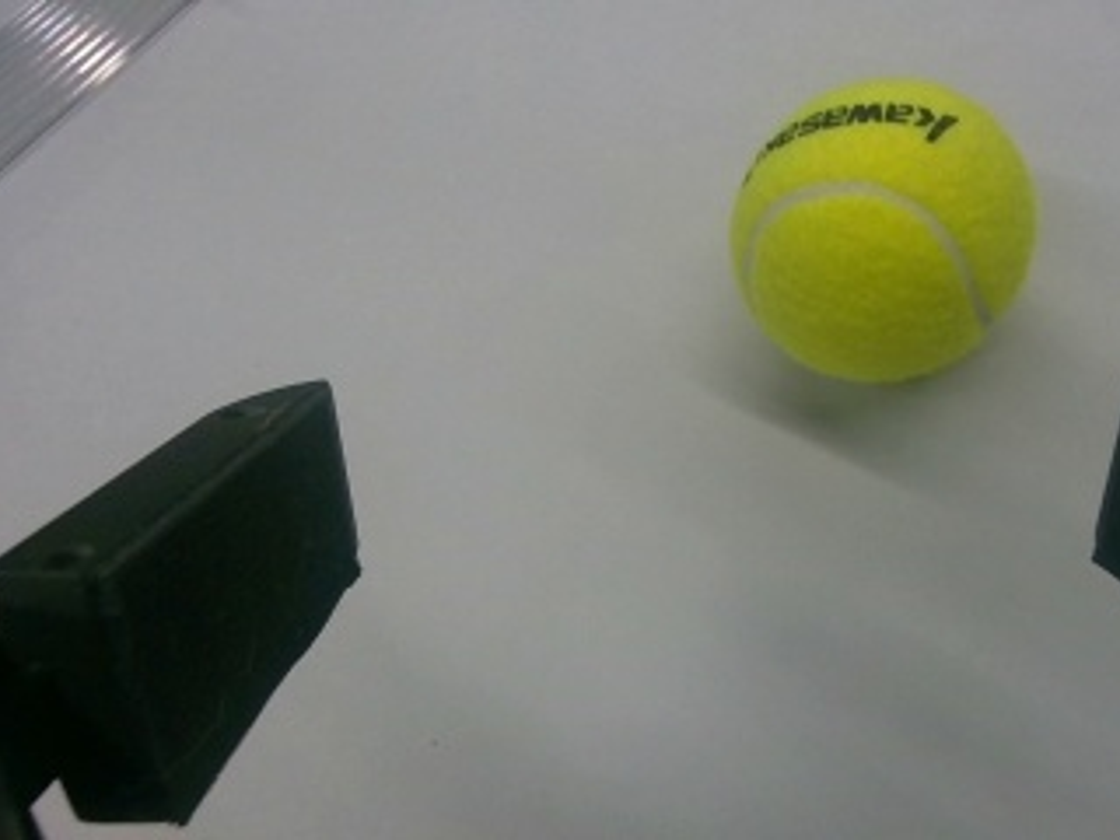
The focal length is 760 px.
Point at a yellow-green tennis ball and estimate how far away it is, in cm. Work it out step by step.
Pixel: (880, 236)
Opposite edges: (733, 231), (1030, 231)
Apparent span = 1030 - 733 = 297 px
True span ≈ 6.1 cm
Depth = focal length × true span / apparent span = 760 × 6.1 / 297 = 15.6 cm
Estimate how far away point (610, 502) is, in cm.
19.7
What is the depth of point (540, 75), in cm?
27.8
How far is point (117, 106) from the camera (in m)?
0.327
